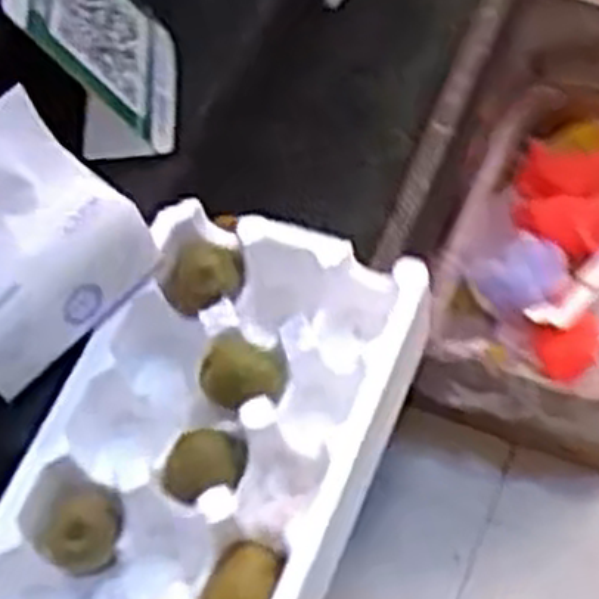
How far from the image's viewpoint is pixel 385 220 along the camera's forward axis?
2.777 feet

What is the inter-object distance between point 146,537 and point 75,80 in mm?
297

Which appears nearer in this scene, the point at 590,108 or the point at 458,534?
the point at 458,534

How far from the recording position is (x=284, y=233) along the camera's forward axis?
0.767 meters

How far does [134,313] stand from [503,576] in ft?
3.283

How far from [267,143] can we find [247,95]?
0.133 ft

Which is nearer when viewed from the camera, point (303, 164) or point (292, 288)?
point (292, 288)

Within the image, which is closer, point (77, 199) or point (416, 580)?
point (77, 199)

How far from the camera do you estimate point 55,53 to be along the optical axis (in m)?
0.750

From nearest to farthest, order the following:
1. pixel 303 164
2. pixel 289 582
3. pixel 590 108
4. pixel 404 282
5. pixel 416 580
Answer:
1. pixel 289 582
2. pixel 404 282
3. pixel 303 164
4. pixel 416 580
5. pixel 590 108

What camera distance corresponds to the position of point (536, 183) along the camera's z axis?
1.819 metres

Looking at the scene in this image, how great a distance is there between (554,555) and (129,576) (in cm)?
100.1

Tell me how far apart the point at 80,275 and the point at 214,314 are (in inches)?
3.80

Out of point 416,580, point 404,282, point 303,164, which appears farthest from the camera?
point 416,580

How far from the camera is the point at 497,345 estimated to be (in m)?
1.567

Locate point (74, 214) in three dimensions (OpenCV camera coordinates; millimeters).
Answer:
(-135, -51, 709)

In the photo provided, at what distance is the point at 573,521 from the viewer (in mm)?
1610

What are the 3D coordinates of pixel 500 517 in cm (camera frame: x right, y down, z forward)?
(28.1, 30.4, 163.2)

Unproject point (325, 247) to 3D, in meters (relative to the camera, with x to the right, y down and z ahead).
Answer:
(0.017, -0.034, 0.762)

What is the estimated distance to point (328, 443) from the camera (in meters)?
0.704

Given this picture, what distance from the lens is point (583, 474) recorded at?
1628mm

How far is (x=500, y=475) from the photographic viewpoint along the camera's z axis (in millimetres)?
1659

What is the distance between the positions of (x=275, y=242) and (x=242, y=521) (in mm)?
185
